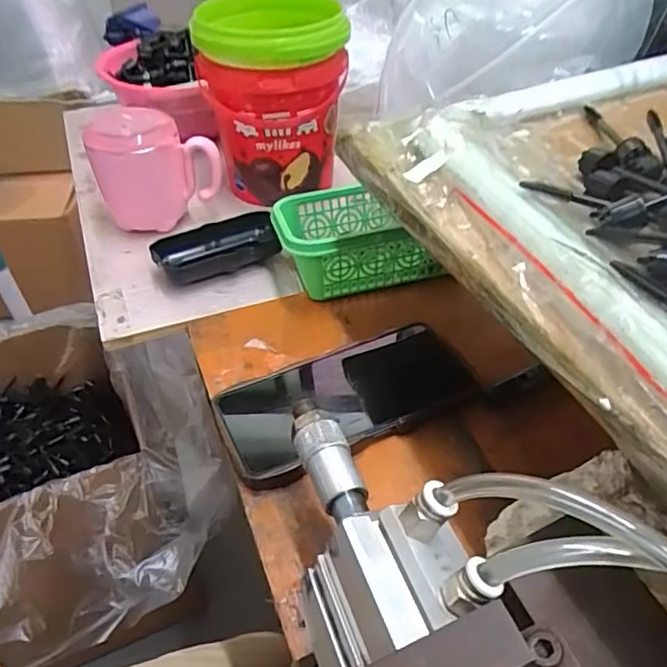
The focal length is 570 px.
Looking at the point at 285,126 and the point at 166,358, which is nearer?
the point at 285,126

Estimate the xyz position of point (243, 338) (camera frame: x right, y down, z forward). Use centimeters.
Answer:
(-6.8, 0.6, 42.8)

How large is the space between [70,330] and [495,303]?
30.20 inches

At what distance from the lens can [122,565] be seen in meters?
0.61

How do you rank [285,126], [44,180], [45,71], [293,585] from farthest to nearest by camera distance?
[44,180] > [45,71] > [285,126] > [293,585]

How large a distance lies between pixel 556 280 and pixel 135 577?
1.832 ft

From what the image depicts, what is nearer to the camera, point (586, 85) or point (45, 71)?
point (586, 85)

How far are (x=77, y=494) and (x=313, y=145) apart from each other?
0.47 m

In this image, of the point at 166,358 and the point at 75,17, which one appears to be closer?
the point at 166,358

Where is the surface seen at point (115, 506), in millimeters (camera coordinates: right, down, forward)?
(-254, 203, 640)

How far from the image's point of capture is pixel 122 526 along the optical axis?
25.12 inches

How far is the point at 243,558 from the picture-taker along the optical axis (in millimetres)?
791

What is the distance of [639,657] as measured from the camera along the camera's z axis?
0.20 metres

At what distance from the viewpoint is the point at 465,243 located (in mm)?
277

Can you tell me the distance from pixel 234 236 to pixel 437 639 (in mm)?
416

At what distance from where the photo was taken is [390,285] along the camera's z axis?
0.47 meters

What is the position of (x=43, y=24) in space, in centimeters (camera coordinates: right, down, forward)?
(-68.9, -72.5, 142.9)

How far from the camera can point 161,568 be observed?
1.985 ft

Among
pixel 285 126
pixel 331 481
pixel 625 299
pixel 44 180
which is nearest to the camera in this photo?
pixel 625 299

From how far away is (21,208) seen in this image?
149.9 centimetres

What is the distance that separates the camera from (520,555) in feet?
0.58

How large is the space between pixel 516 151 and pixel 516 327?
134mm

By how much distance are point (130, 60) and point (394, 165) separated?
497mm
